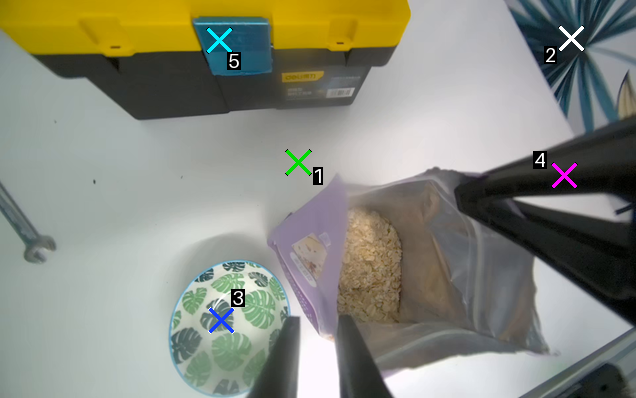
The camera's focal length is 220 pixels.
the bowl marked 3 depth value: 272 millimetres.
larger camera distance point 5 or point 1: Point 1.
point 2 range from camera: 446 millimetres.
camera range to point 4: 78 millimetres.
